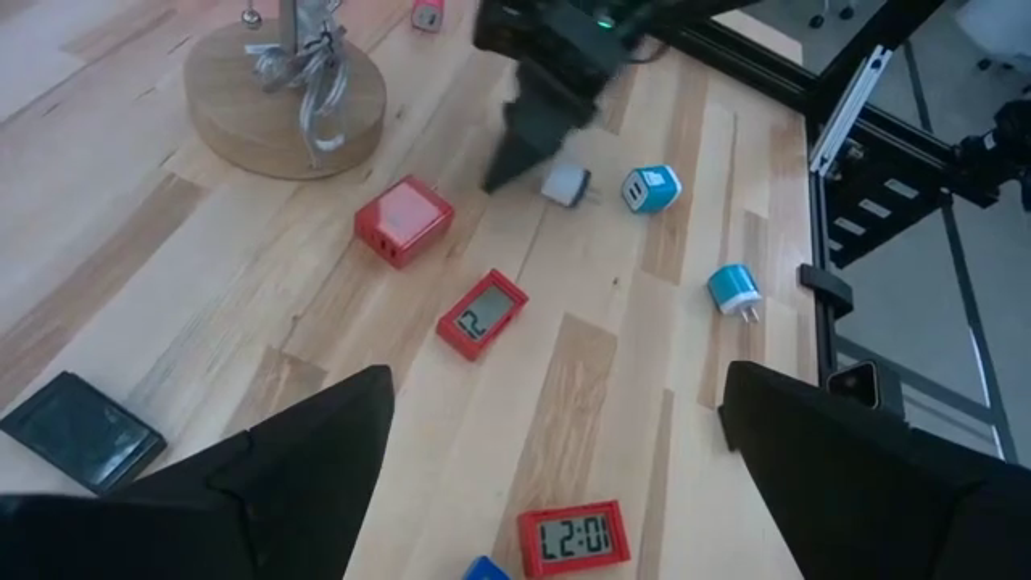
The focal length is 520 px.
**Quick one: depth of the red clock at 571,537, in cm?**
30.9 cm.

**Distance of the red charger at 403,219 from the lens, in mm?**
370 mm.

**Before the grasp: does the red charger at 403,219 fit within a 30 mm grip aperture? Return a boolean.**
False

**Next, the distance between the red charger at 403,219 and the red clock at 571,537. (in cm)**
23.5 cm.

